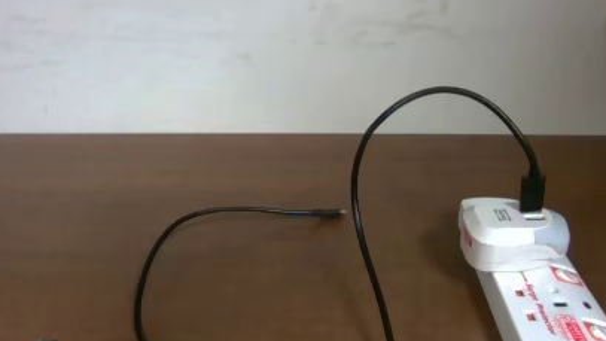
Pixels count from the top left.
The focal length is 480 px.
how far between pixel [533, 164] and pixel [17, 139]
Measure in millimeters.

613 millimetres.

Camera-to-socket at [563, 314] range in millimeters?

305 millimetres.

